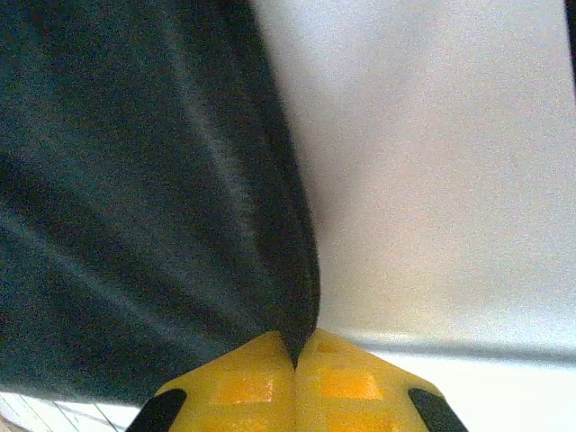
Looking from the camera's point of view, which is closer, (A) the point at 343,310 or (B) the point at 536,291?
(B) the point at 536,291

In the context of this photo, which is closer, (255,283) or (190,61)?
(190,61)

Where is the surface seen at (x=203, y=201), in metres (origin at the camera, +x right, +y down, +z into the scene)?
(-0.023, -0.005, 0.098)

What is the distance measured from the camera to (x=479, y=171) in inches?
2.56

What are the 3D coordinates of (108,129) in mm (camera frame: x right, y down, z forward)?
(-53, -27, 104)

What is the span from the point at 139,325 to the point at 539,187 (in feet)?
0.459

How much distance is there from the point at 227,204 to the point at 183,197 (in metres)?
0.016

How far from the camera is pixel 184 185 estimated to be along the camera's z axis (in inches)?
3.92

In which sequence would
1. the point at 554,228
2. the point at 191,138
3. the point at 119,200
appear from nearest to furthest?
the point at 554,228 → the point at 191,138 → the point at 119,200

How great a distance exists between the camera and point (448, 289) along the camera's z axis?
8.0 cm

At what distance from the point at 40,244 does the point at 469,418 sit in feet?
0.543

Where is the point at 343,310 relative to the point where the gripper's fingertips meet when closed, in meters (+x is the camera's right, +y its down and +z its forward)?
(0.013, -0.009, 0.006)

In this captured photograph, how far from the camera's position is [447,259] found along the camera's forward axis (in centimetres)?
7.7

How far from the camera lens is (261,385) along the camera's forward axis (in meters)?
0.066

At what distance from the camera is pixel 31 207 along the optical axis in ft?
0.455

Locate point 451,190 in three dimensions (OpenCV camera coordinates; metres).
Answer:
(0.032, -0.006, 0.069)

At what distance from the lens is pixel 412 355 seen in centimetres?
9.5

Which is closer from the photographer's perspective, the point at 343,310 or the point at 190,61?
the point at 190,61

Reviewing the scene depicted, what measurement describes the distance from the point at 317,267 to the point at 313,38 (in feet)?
0.175

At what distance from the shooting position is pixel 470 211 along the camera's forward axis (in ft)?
0.228

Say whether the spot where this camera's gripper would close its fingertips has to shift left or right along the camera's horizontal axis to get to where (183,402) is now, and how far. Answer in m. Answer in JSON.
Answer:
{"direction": "left", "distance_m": 0.019}

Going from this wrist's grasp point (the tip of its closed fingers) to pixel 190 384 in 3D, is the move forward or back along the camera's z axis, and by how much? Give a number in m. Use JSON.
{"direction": "back", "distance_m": 0.029}

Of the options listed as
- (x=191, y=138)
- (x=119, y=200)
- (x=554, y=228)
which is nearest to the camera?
(x=554, y=228)

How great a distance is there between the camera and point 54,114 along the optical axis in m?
0.110

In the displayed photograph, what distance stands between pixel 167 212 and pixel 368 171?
6.3cm

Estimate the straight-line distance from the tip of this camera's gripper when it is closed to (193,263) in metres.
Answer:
0.042
